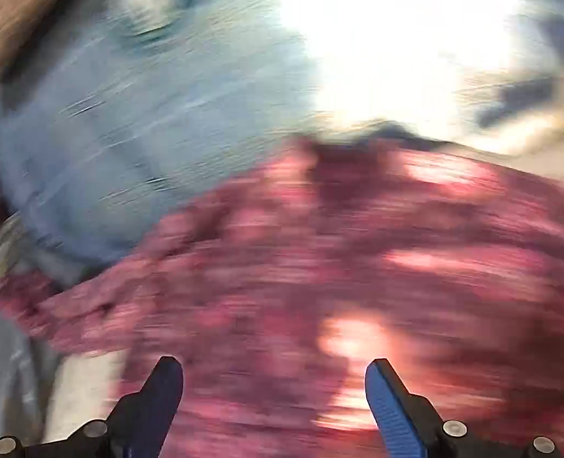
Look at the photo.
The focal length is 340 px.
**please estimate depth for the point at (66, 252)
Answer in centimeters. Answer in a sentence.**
Seen from the camera, the point at (66, 252) lies at a depth of 49.1 centimeters.

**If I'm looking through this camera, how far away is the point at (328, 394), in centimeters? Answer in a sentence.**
Along the camera's viewing axis, the point at (328, 394) is 20.6 centimeters out.

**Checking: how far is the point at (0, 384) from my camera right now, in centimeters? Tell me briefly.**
The point at (0, 384) is at a depth of 34.2 centimeters.

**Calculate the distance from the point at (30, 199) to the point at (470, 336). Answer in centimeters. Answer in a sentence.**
The segment joining the point at (30, 199) and the point at (470, 336) has a length of 62.4 centimeters.

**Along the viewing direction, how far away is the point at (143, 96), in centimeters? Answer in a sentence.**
Along the camera's viewing axis, the point at (143, 96) is 34.7 centimeters out.

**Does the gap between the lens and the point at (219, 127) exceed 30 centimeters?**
yes

